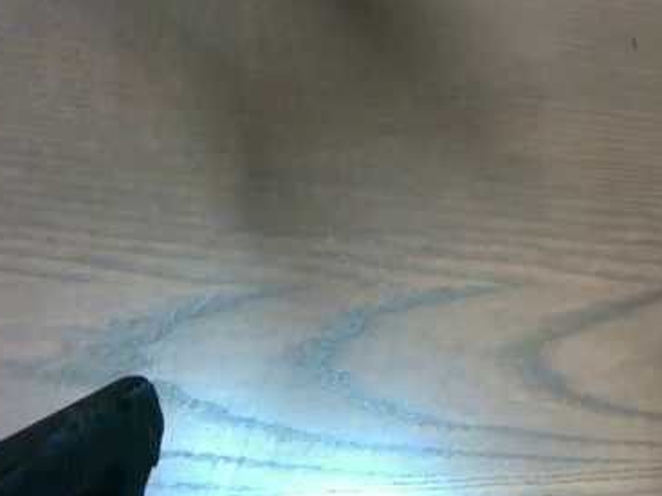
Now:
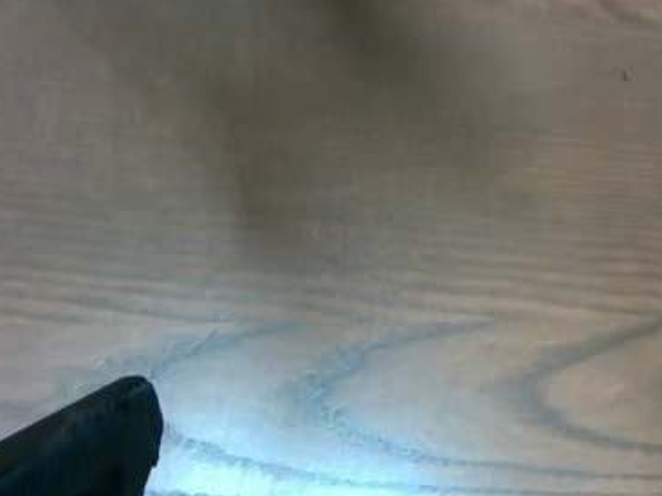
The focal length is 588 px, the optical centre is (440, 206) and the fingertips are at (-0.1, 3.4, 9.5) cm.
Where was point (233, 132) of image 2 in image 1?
[237, 93]
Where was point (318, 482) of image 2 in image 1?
[322, 444]
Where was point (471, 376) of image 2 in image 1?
[477, 341]
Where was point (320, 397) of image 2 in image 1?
[325, 360]
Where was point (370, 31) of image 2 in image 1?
out of view
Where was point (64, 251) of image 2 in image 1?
[68, 210]
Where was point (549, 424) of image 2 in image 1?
[553, 391]
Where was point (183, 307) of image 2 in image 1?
[187, 268]
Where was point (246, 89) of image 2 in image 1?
[250, 49]
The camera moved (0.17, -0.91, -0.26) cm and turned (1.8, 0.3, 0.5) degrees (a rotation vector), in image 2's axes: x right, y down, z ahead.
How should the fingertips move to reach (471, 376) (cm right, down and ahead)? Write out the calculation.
Match in image 1: (477, 341)
Lens distortion: small
Corrected for the turn = (477, 341) rotated by (-1.8, -0.3, -0.5) degrees = (475, 360)
Shift in y = 360 - 376 = -16 px
Pixels from centre = 360 - 206 = 154 px
Depth = (focal length * move down - pixels from centre * move ahead) / shift = (588 * (-0.91) - 154 * (-0.26)) / (-16) = (-535.08 - (-40.04)) / (-16) = -495.04 / (-16) = 30.9 cm
Right of the camera = (x - centre x) * depth / focal length = (471 - 440) * 30.9 / 588 = 1.6 cm
Down from the camera = (y - centre y) * depth / focal length = (376 - 206) * 30.9 / 588 = 8.9 cm
From the fingertips = (right, down, depth) - fingertips = (1.6, 8.9, 30.9) - (-0.1, 3.4, 9.5) = (1.7, 5.5, 21.4) cm
Would closing now pinch that exact spot? no
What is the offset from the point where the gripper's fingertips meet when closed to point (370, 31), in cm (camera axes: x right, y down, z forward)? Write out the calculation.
Match in image 1: out of view, so can't triangulate
Depth ~ 31.9 cm
Right of the camera = (x - centre x) * depth / focal length = (370 - 440) * 31.9 / 588 = -3.8 cm
Down from the camera = (y - centre y) * depth / focal length = (31 - 206) * 31.9 / 588 = -9.5 cm
From the fingertips = (right, down, depth) - fingertips = (-3.8, -9.5, 31.9) - (-0.1, 3.4, 9.5) = (-3.7, -12.9, 22.4) cm
Would closing now pinch that exact spot? no
